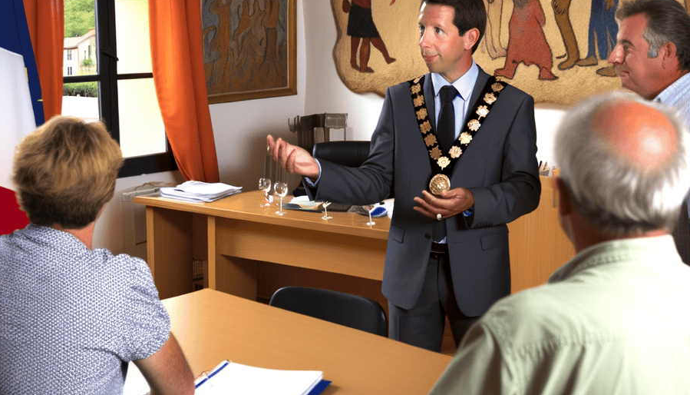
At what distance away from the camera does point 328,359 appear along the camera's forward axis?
7.81 ft

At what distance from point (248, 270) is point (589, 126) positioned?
426 cm

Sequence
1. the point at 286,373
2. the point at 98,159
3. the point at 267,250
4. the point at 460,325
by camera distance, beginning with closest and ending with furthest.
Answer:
the point at 98,159 < the point at 286,373 < the point at 460,325 < the point at 267,250

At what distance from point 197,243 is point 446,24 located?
3.11 metres

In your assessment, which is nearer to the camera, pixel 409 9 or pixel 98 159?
pixel 98 159

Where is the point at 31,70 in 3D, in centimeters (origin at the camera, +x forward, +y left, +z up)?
(444, 147, 59)

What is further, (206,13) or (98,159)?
(206,13)

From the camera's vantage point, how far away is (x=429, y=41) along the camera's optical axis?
287 centimetres

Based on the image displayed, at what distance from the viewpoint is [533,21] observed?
507cm

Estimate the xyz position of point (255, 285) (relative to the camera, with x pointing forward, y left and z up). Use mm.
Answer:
(5484, 528, -518)

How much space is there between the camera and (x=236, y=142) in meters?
5.97

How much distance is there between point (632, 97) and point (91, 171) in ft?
3.37

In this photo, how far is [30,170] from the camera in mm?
1789

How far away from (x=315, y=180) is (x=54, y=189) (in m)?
1.23

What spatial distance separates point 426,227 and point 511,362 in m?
1.76

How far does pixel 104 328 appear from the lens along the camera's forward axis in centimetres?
171

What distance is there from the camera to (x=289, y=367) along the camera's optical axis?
7.61ft

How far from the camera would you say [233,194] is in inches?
209

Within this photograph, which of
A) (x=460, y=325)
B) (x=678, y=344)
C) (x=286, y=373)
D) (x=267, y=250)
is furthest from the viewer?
(x=267, y=250)

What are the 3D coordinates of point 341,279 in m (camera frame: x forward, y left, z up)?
(5.51, 0.02, -0.48)

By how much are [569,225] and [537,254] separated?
9.22 feet

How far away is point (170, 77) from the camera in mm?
5397

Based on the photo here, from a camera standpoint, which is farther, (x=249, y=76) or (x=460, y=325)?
(x=249, y=76)
